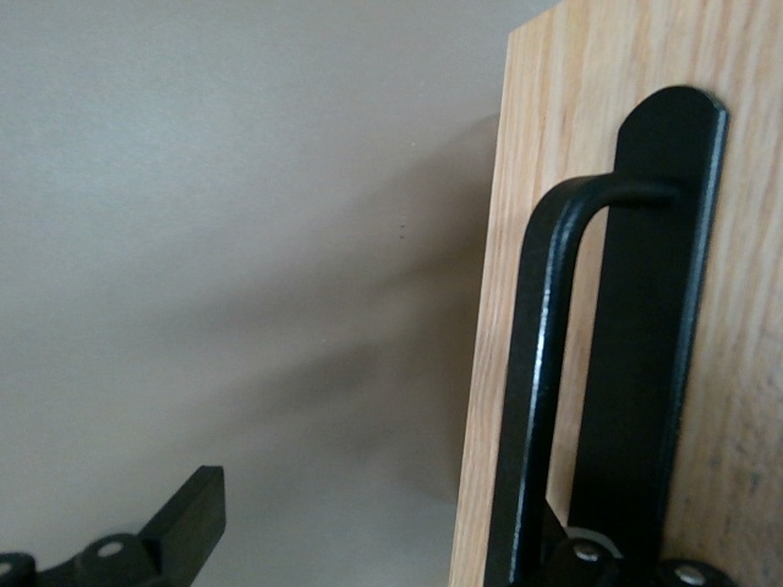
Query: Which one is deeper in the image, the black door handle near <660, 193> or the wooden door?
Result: The wooden door.
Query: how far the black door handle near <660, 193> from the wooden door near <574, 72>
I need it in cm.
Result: About 6.1 centimetres.
